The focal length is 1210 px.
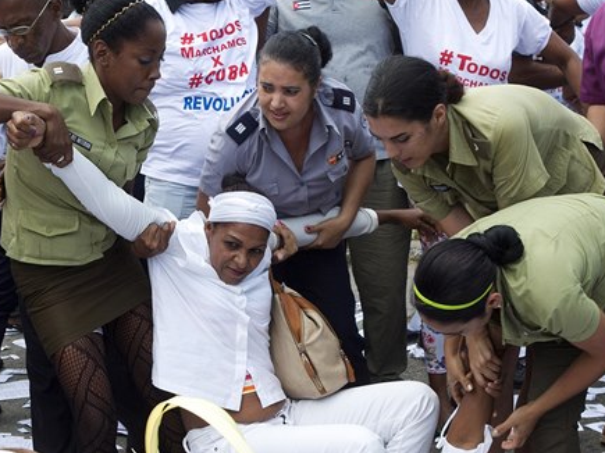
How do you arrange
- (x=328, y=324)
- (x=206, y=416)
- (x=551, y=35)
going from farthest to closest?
1. (x=551, y=35)
2. (x=328, y=324)
3. (x=206, y=416)

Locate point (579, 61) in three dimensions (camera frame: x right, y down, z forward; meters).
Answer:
(1.16, -0.69, 5.07)

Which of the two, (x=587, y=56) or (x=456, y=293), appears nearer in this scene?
(x=456, y=293)

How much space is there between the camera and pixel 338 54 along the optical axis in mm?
4819

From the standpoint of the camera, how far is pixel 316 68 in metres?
4.15

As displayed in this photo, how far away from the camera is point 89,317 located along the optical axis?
3.79m

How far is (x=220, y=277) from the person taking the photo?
3820mm

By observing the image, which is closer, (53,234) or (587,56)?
(53,234)

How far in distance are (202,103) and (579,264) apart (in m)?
1.82

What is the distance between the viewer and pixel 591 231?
3.48 meters

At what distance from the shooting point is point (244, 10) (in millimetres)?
4759

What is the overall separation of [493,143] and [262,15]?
5.07 feet

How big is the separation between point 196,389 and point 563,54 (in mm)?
2261

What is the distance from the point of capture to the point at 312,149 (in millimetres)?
4263

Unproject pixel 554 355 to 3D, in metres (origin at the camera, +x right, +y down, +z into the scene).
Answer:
(0.77, 0.39, 3.69)

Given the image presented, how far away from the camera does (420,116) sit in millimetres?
3614

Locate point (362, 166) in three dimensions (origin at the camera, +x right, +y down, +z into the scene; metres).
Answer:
(0.22, -0.22, 4.47)

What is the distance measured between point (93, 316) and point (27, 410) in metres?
1.54

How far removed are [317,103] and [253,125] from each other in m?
0.26

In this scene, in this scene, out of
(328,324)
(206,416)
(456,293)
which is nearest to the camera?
(206,416)

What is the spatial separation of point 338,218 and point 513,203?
792 millimetres

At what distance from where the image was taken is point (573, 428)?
147 inches

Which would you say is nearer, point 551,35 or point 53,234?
point 53,234
